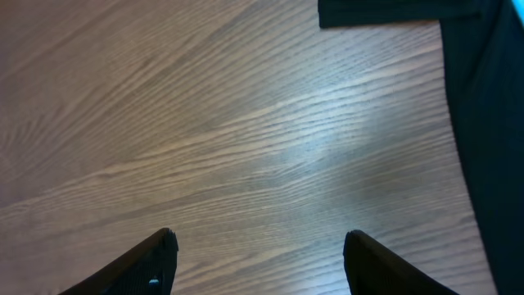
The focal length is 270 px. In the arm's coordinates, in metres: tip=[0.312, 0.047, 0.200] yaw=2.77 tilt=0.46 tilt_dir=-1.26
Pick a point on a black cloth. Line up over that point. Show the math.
Black cloth: pixel (481, 25)
Spot straight below the gripper: (317, 164)
Gap right in the image ~ 0.140 m
Gap up in the image ~ 0.129 m
Image right, in the arm's axes = (cos(yaw), sin(yaw)) = (cos(2.77), sin(2.77)) = (-0.932, 0.363)
Image up, in the arm's axes = (-sin(yaw), cos(yaw)) = (-0.363, -0.932)
Move = gap right * image right + gap up * image up = 0.140 * (-0.932, 0.363) + 0.129 * (-0.363, -0.932) = (-0.177, -0.069) m
Target = tip + move = (0.312, 0.047) + (-0.177, -0.069) = (0.135, -0.022) m
Length of the move = sqrt((-0.177)**2 + (-0.069)**2) = 0.190 m
Already lined up (within 0.02 m)? 0.190 >= 0.02, so no
